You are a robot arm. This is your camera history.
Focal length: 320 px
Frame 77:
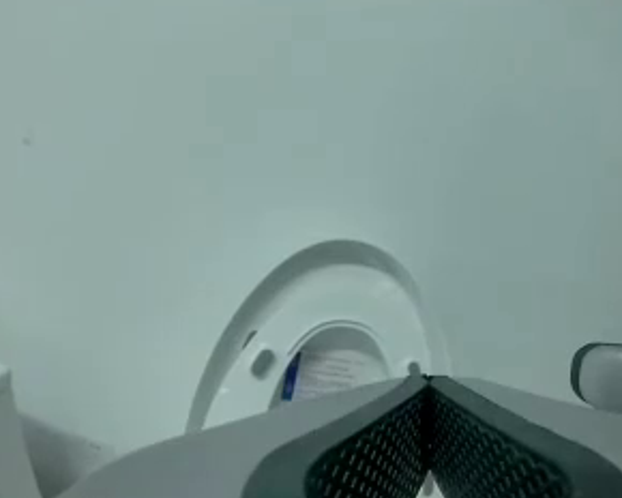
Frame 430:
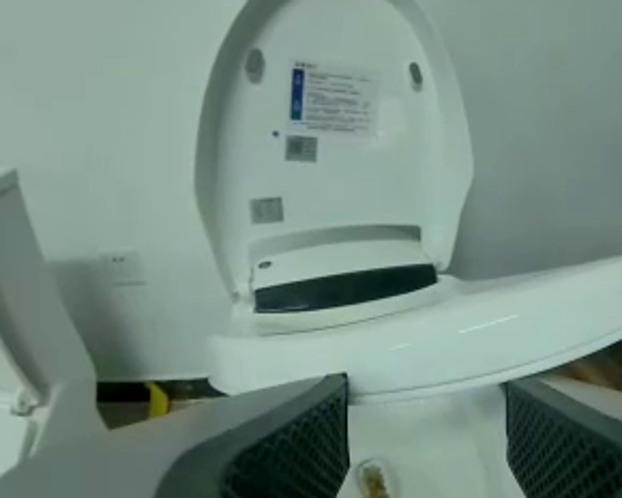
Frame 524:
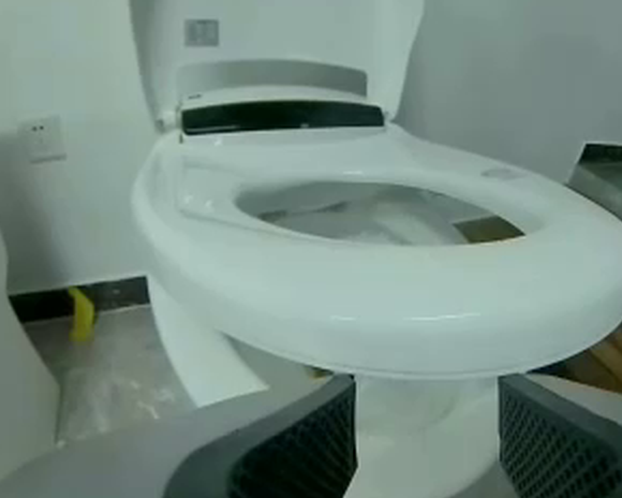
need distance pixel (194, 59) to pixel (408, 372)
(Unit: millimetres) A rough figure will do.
495 mm
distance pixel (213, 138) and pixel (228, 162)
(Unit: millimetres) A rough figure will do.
40 mm
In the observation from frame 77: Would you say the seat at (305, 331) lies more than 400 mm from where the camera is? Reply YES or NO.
YES
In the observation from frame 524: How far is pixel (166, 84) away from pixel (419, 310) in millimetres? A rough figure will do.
478 mm
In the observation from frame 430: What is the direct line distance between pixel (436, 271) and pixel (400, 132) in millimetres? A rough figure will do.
252 mm
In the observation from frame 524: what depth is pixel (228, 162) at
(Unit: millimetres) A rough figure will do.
411 mm
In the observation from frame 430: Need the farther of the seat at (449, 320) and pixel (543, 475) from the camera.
the seat at (449, 320)
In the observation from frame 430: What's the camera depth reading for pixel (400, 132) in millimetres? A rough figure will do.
512 mm
